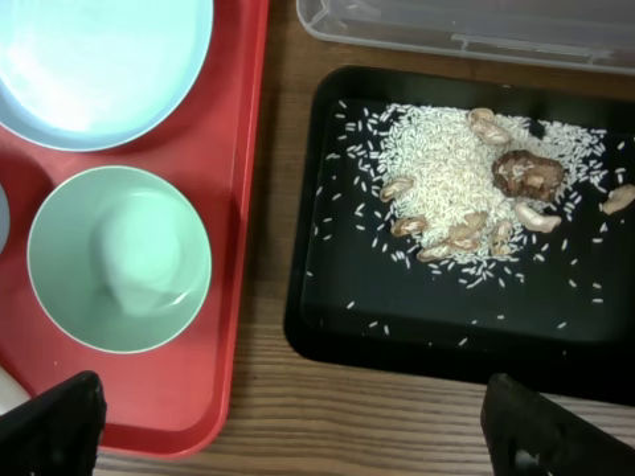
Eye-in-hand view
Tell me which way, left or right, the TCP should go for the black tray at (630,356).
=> Right
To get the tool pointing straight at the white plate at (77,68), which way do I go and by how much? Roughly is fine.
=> Left by 154 mm, up by 55 mm
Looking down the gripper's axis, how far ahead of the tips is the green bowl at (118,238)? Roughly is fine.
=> Roughly 212 mm
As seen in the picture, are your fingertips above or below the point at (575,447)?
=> Above
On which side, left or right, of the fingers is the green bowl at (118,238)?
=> Left
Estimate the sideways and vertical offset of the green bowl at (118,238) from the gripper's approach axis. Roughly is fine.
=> Left by 128 mm, down by 60 mm
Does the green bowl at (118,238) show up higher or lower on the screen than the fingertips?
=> Higher
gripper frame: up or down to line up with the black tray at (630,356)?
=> Down
